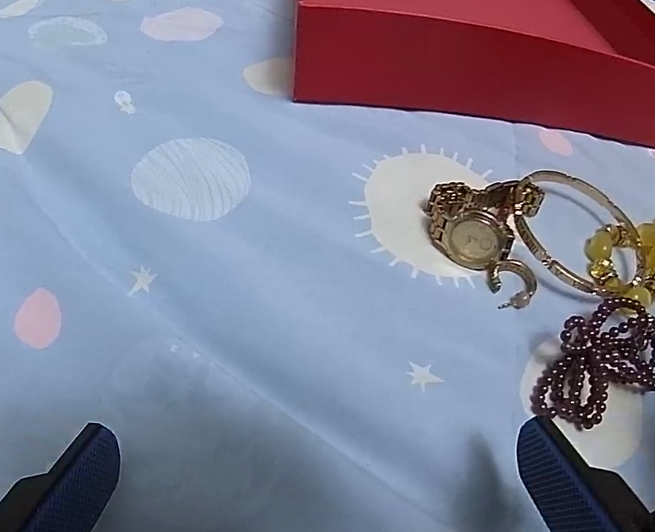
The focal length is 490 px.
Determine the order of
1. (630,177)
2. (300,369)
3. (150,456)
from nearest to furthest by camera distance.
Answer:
1. (150,456)
2. (300,369)
3. (630,177)

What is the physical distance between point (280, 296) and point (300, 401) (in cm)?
3.5

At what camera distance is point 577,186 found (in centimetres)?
18.6

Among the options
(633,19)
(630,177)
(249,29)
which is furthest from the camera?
(633,19)

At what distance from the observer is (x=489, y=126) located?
21.7 centimetres

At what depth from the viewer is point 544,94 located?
20.5cm

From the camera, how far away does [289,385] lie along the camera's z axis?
0.136m

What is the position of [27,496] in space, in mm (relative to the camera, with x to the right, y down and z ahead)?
(-56, 43, 72)

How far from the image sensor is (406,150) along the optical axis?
0.654ft

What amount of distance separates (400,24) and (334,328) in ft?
0.401

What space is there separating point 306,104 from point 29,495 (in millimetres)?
187

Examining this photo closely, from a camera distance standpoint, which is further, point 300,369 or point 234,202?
point 234,202

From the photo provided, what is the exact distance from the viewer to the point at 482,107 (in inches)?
8.43

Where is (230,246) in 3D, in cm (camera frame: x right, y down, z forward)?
(-3.3, -0.7, 16.2)

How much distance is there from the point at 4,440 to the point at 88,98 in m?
0.161

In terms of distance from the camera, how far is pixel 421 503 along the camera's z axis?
0.392 ft

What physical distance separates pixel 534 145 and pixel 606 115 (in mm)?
49

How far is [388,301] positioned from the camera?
156 mm

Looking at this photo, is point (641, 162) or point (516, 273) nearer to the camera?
point (516, 273)

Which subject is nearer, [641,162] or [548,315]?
[548,315]

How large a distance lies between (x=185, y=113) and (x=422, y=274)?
0.404 feet

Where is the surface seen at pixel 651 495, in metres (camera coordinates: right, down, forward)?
(0.107, 0.074, 0.122)

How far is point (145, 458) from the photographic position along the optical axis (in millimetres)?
118
